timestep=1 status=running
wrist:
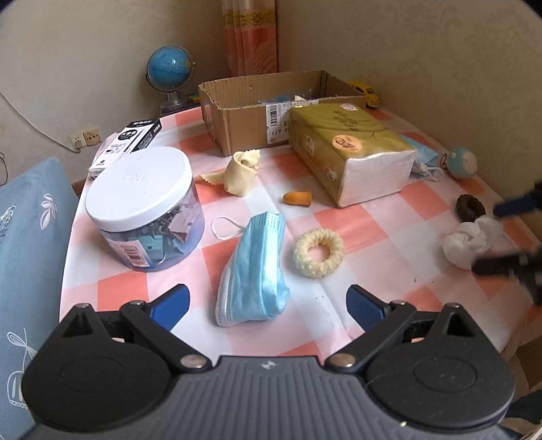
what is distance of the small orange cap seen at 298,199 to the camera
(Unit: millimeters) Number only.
248

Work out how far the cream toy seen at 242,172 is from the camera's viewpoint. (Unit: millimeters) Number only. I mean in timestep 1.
248

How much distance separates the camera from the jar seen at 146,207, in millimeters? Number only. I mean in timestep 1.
163

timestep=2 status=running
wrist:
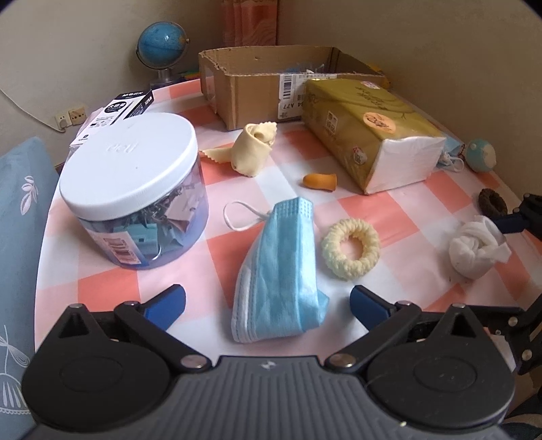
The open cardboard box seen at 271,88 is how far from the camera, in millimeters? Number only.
241

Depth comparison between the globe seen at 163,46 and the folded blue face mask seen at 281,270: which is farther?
globe

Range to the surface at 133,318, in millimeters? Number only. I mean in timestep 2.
79

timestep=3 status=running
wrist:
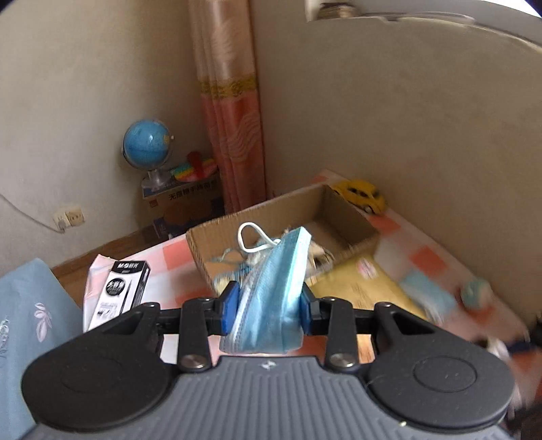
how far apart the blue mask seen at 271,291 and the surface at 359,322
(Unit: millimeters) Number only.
48

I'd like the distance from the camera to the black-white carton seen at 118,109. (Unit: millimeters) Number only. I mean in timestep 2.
288

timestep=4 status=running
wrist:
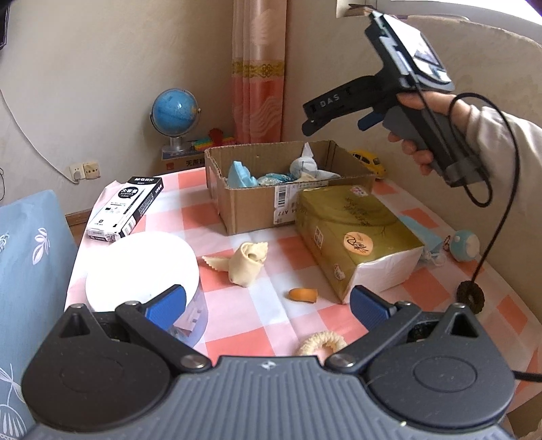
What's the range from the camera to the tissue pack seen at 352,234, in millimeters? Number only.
237

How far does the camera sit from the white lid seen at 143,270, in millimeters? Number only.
178

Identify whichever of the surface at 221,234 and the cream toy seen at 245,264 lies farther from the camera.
surface at 221,234

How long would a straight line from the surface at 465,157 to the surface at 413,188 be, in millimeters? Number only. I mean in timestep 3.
125

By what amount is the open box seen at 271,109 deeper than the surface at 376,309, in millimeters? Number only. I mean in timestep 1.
185

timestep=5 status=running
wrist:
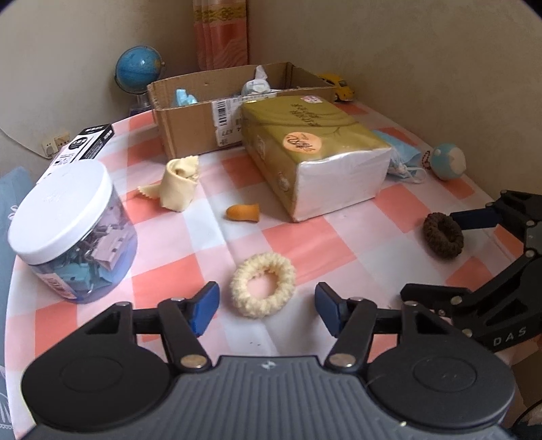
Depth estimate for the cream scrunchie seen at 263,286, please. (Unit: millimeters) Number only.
170

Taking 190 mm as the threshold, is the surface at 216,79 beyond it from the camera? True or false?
true

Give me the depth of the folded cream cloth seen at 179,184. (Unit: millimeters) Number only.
201

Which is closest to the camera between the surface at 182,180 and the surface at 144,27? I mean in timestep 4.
surface at 182,180

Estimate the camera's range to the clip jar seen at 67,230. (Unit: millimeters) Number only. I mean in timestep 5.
117

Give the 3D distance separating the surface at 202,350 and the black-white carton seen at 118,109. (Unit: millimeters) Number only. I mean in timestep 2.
339

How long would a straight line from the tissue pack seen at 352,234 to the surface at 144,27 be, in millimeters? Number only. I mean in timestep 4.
1231

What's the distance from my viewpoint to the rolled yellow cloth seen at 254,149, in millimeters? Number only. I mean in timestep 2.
201

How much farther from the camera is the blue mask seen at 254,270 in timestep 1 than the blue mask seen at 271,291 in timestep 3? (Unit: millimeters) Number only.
41

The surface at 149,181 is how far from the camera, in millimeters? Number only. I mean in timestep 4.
397

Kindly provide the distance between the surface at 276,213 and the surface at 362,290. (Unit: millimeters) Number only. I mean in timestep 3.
182

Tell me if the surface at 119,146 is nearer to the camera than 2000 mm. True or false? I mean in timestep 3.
true

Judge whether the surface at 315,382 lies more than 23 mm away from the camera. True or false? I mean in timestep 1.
true

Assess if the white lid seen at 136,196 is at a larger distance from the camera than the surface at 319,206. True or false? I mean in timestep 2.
false

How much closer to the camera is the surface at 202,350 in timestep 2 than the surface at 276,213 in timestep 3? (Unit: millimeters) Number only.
251

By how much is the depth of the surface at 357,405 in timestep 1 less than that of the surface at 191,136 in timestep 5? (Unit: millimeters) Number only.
213

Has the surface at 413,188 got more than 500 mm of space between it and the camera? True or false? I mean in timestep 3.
false

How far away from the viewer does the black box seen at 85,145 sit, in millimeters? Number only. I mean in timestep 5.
288

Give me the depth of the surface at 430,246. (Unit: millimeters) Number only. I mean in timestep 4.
275

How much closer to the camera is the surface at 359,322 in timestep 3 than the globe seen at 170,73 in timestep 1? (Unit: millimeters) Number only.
748

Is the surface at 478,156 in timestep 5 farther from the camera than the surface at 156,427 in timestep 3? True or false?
true

